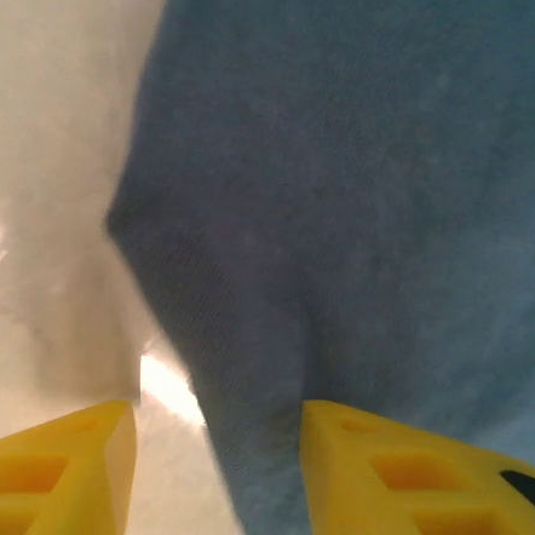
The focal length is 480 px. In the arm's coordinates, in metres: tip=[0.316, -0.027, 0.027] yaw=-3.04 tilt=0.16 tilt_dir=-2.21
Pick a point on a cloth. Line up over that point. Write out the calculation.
Cloth: pixel (358, 217)
Going straight down, the gripper lands at: (212, 400)
Error right in the picture ≈ 0.027 m
Error up in the picture ≈ 0.039 m
Picture right, in the arm's axes = (cos(yaw), sin(yaw)) = (cos(-3.04), sin(-3.04)) = (-0.995, -0.101)
Picture up, in the arm's axes = (-sin(yaw), cos(yaw)) = (0.101, -0.995)
Move = error right * picture right + error up * picture up = 0.027 * (-0.995, -0.101) + 0.039 * (0.101, -0.995) = (-0.023, -0.042) m
Target = tip + move = (0.316, -0.027) + (-0.023, -0.042) = (0.293, -0.069) m
Distance to move = sqrt((-0.023)^2 + (-0.042)^2) = 0.048 m
Lined up to begin with (within 0.02 m)? 0.048 >= 0.02, so no
